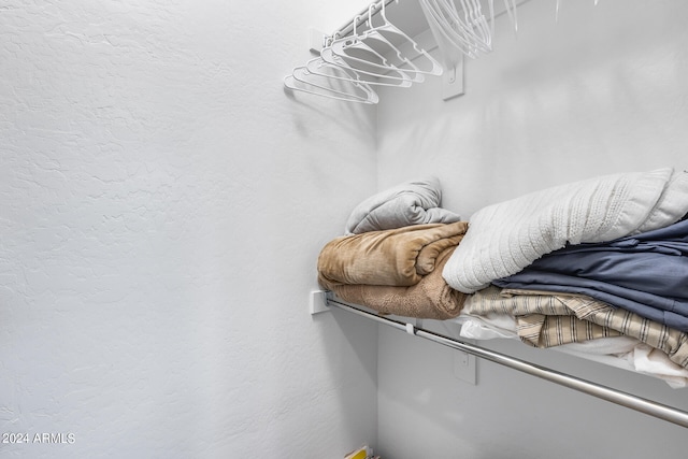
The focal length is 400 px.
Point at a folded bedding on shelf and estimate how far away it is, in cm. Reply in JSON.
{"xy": [538, 317], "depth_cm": 81.0}
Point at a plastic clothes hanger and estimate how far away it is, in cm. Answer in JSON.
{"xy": [349, 73], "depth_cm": 145.9}
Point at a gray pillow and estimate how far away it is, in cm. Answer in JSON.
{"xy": [401, 208], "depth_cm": 114.2}
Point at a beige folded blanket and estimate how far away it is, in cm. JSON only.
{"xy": [386, 255], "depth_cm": 100.5}
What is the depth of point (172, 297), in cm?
107.9
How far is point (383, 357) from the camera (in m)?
1.54
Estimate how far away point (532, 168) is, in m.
1.12
